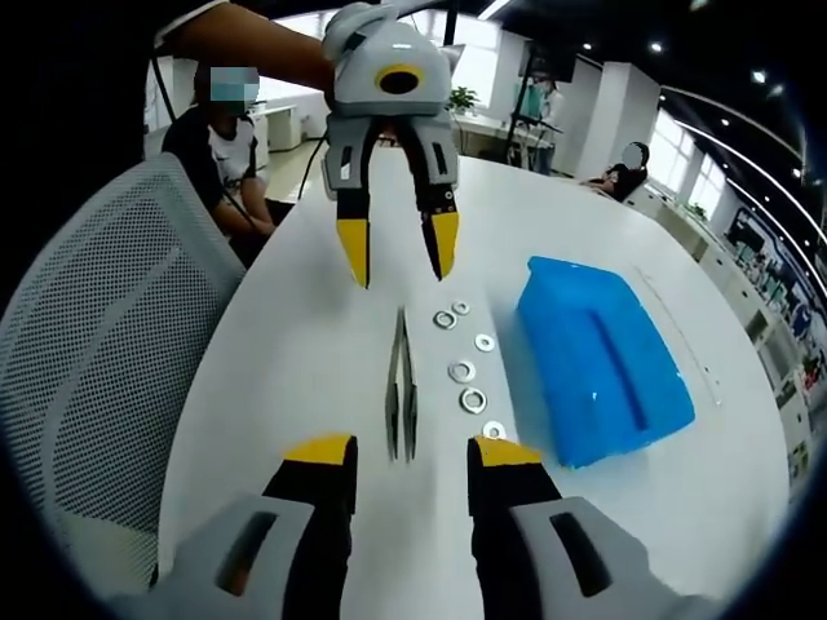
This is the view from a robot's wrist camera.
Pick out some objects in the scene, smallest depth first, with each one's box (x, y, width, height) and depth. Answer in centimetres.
metal washer: [482, 421, 25, 18], 16.2 cm
metal washer: [460, 388, 27, 27], 17.7 cm
metal washer: [448, 360, 28, 24], 19.1 cm
blue plastic box: [518, 257, 176, 211], 19.2 cm
metal tweezers: [385, 306, 32, 155], 20.0 cm
metal washer: [474, 333, 22, 20], 21.1 cm
metal washer: [433, 310, 24, 19], 22.4 cm
metal washer: [451, 301, 19, 15], 23.6 cm
white cabinet: [252, 115, 18, 72], 229.3 cm
green potted plant: [447, 87, 31, 27], 239.2 cm
white cabinet: [265, 106, 36, 45], 289.5 cm

